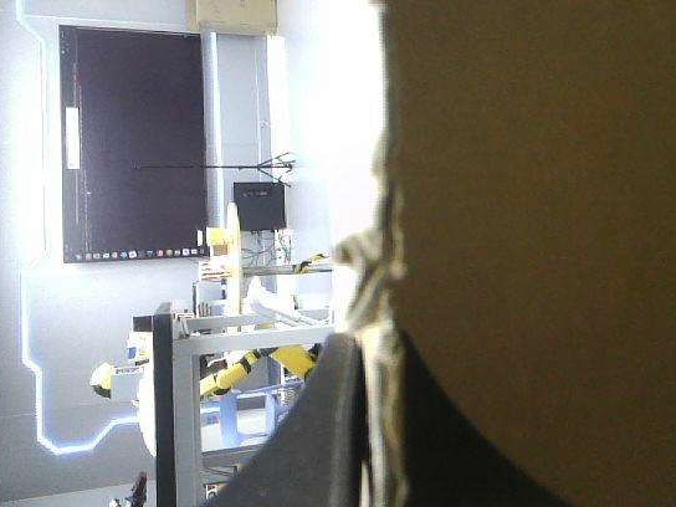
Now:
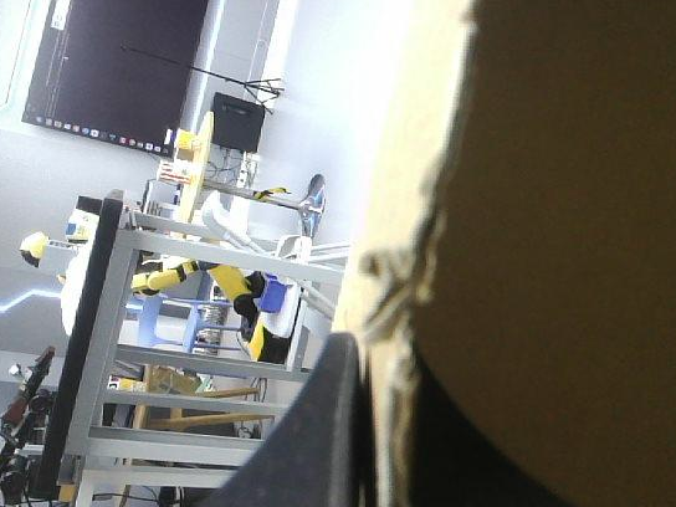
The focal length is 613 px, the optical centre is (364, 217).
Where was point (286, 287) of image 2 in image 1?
hidden
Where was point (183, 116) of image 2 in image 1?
[209, 214]
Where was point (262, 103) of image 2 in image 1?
[279, 180]
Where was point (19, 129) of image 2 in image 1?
[63, 272]
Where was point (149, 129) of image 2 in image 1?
[181, 236]
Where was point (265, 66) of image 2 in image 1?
[272, 144]
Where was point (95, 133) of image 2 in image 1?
[133, 254]
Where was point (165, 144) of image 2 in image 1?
[199, 245]
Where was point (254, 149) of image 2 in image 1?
[283, 225]
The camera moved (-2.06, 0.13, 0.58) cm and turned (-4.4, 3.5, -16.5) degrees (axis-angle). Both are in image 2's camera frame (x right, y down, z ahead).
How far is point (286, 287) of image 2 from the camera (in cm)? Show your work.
Same point in image 1: hidden, so can't triangulate
Depth by eye ≈ 268.8 cm
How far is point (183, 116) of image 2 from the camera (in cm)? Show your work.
Same point in image 1: (209, 214)
Lens distortion: small
With the camera's turn undone = (209, 214) rotated by (4.4, -3.5, 16.5) degrees = (182, 117)
Disparity in x = 182 - 183 = -1 px, too small to triangulate
Depth by eye ≈ 567.2 cm
